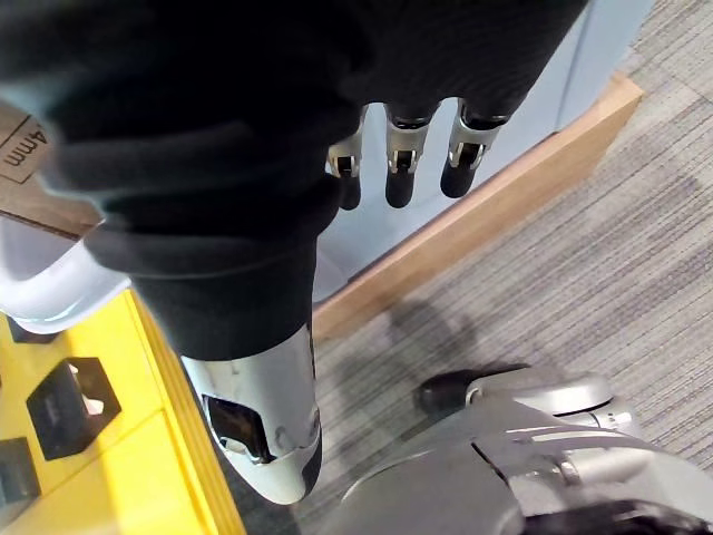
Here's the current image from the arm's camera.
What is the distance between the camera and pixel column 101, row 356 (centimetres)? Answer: 53.7 centimetres
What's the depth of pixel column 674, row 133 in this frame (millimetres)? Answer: 552 millimetres
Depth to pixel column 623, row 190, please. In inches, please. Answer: 21.9 inches
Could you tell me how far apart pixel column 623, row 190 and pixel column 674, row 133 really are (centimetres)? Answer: 12.7 centimetres
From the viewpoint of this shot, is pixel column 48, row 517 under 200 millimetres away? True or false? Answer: False
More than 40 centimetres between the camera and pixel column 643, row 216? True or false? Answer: True
